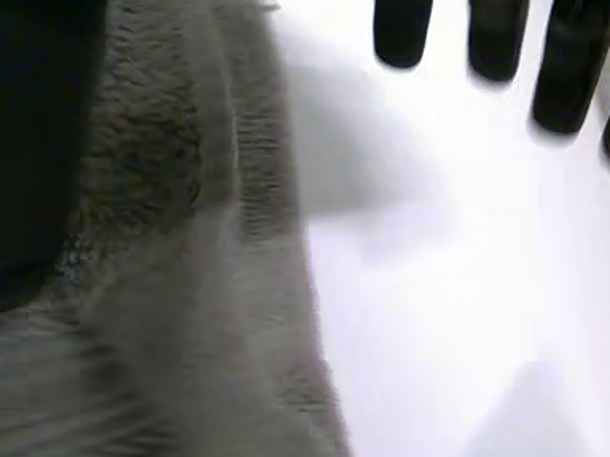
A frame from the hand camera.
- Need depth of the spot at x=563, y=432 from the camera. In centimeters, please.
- ~31.7 centimeters.
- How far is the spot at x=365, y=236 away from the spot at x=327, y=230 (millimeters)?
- ~21 millimeters.
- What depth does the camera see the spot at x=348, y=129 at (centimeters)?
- ~23.7 centimeters.
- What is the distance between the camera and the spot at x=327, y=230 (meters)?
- ~0.216 meters.
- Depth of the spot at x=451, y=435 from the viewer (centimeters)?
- ~24.1 centimeters.
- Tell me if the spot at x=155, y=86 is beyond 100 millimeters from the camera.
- Yes.
